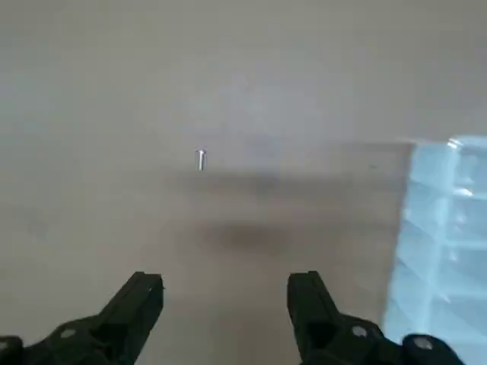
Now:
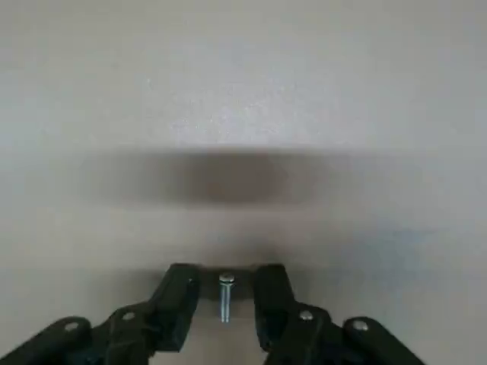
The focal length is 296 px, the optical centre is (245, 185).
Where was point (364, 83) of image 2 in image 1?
[257, 77]
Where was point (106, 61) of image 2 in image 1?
[159, 63]
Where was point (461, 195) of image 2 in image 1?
[293, 123]
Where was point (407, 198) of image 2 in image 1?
[272, 123]
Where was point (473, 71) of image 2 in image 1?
[298, 75]
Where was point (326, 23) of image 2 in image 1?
[242, 54]
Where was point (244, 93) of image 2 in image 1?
[211, 79]
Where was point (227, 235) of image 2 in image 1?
[202, 134]
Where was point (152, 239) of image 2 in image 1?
[172, 135]
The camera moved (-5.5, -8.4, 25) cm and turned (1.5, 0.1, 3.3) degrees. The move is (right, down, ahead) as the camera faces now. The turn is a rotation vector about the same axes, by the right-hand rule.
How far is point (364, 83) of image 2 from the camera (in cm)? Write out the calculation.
In image 1: (257, 77)
Lens distortion: small
Without the rotation = (257, 77) rotated by (-1.5, -0.1, -3.3) degrees = (250, 85)
Parallax in x = 250 - 364 = -114 px
Pixels from centre = 250 - 245 = 5 px
Depth = (focal length * move right - pixels from centre * move ahead) / parallax = (296 * (-5.5) - 5 * 25) / (-114) = (-1628 - 125) / (-114) = -1753 / (-114) = 15.4 cm
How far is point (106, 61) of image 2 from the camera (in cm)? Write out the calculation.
In image 1: (159, 63)
Lens distortion: small
Without the rotation = (159, 63) rotated by (-1.5, -0.1, -3.3) degrees = (153, 77)
Parallax in x = 153 - 106 = 47 px
Pixels from centre = 153 - 245 = -92 px
Depth = (focal length * move right - pixels from centre * move ahead) / parallax = (296 * (-5.5) - (-92) * 25) / 47 = (-1628 - (-2300)) / 47 = 672 / 47 = 14.3 cm
